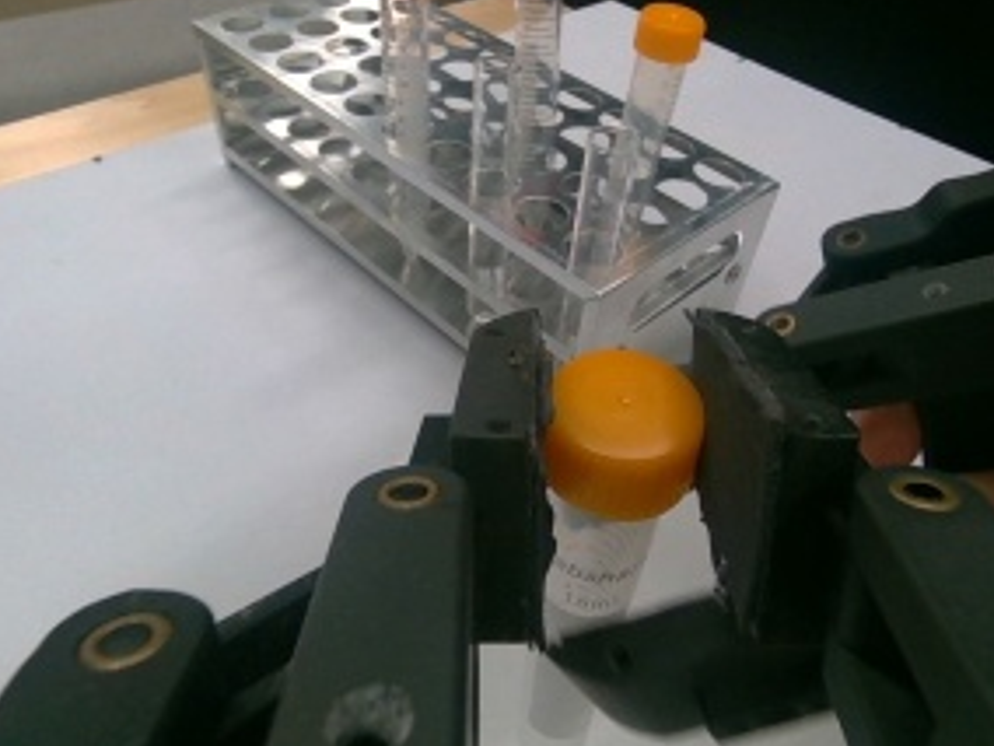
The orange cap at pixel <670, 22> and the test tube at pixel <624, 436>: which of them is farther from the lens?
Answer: the orange cap
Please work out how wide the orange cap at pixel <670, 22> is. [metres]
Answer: around 0.019 metres
